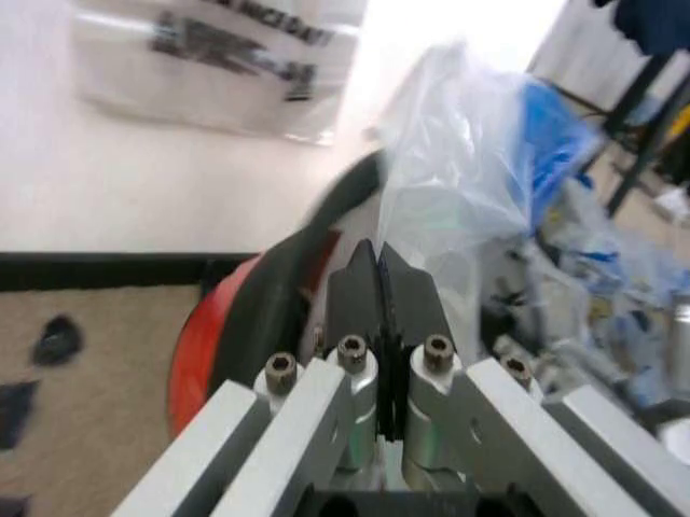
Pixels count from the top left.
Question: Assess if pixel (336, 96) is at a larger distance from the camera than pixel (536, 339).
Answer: Yes

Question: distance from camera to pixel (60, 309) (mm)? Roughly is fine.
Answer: 465 millimetres

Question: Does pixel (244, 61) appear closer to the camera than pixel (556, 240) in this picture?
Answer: Yes

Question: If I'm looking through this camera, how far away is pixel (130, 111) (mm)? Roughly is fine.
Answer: 385 millimetres

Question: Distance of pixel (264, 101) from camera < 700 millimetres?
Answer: Yes

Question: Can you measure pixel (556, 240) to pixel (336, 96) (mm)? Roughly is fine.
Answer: 891 millimetres

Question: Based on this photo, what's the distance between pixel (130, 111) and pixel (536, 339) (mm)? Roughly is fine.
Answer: 433 millimetres

